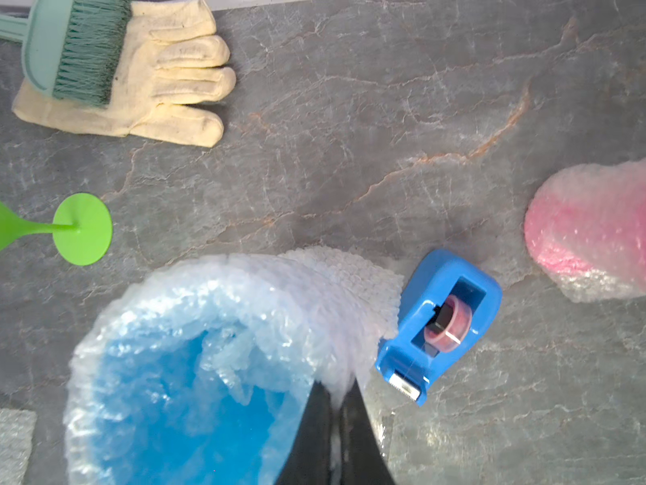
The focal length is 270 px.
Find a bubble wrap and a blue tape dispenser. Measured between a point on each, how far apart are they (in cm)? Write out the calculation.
Bubble wrap: pixel (620, 226), depth ~ 15.0 cm
Blue tape dispenser: pixel (451, 297), depth ~ 21.7 cm
Difference across the image ~ 8.2 cm
Depth difference = 21.7 - 15.0 = 6.7 cm
Straight-line distance = sqrt(difference across the image**2 + depth difference**2) = sqrt(8.2**2 + 6.7**2) = 10.6 cm
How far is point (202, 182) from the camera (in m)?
0.286
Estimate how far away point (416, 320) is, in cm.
21.9
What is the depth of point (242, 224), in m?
0.280
